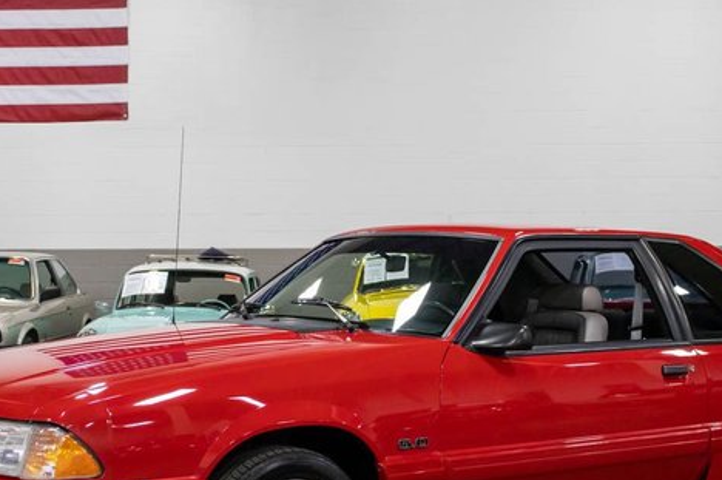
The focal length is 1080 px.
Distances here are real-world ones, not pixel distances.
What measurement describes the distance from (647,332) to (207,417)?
1.93 meters

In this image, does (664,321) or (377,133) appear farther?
(377,133)

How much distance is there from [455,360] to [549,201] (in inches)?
417

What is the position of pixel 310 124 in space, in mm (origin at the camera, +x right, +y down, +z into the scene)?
(-647, -1490, 14038)

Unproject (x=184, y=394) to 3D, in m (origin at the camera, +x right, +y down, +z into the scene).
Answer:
(-0.51, 0.45, 3.12)

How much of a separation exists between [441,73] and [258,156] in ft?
8.52

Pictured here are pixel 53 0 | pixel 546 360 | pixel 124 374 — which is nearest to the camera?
pixel 124 374

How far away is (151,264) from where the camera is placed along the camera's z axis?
31.8 feet

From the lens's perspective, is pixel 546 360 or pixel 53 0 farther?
pixel 53 0

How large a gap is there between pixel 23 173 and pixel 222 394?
451 inches

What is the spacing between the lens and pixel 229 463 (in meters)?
3.20

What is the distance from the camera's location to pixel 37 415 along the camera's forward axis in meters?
3.00

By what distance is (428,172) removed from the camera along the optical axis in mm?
14020

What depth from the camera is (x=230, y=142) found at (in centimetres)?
1400

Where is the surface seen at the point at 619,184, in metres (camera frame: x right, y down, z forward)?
(3.31, -0.71, 13.94)

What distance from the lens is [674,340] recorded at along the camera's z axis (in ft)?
13.7

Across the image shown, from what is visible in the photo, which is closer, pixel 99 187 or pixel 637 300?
pixel 637 300

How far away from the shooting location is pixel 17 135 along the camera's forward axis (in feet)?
45.4

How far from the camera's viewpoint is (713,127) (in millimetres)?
14067

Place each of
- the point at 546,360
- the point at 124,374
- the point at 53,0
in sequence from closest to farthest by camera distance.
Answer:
the point at 124,374 → the point at 546,360 → the point at 53,0

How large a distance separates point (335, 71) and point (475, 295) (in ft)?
34.5

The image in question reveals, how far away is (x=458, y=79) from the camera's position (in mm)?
14065

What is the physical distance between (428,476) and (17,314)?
6.71 m
